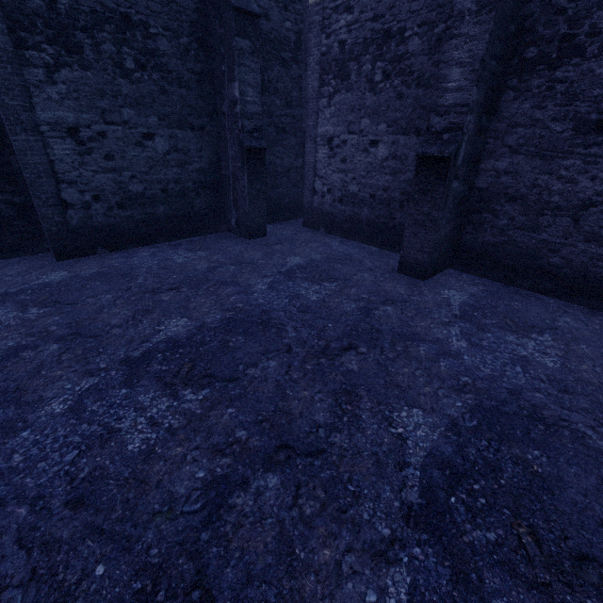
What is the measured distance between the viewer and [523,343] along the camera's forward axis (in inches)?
163

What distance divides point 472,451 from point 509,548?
28.5 inches

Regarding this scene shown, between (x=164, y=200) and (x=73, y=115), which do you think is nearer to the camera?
(x=73, y=115)

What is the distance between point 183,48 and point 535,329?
28.7 feet

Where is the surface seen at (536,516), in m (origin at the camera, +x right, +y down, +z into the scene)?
(1.70, 1.56, 2.19)

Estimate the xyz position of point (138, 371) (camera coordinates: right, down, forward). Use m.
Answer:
(-1.85, 0.80, 3.44)

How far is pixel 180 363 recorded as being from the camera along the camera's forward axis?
3.59 meters

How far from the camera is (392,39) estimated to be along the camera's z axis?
6105mm

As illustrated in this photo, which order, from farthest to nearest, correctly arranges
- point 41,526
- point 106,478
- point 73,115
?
point 73,115, point 106,478, point 41,526

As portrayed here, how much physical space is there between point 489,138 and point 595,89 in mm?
1385

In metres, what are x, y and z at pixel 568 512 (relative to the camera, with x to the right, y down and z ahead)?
(1.97, 1.55, 2.22)

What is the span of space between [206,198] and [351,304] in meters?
5.40

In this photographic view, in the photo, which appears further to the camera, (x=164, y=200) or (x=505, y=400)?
(x=164, y=200)

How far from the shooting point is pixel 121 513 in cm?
213

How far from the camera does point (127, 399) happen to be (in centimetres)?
307

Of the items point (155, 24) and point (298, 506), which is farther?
point (155, 24)

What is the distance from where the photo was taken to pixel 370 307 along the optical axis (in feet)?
16.2

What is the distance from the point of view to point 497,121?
528 centimetres

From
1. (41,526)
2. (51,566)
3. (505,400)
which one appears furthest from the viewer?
(505,400)

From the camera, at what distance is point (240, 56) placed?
6.50m

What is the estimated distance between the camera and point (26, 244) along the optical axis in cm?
658

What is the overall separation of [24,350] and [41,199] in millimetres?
3739

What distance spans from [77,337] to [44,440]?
1704 millimetres
